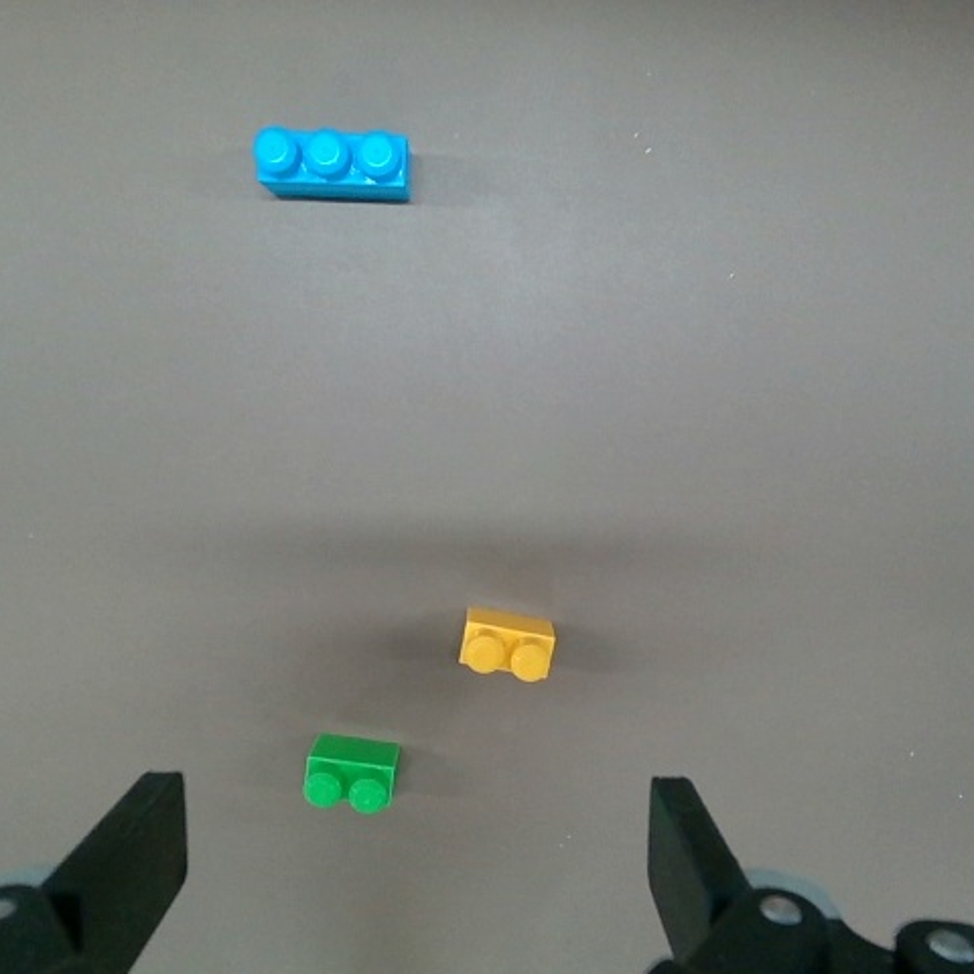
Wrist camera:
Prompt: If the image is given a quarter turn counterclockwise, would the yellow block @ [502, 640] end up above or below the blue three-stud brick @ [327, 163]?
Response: above

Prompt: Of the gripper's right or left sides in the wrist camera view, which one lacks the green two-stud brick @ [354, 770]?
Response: right

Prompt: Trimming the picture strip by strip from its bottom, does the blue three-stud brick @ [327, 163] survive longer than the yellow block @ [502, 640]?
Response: yes

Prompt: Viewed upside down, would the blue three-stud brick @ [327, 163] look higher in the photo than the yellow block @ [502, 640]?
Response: no

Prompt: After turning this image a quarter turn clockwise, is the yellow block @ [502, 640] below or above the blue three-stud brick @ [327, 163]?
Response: below

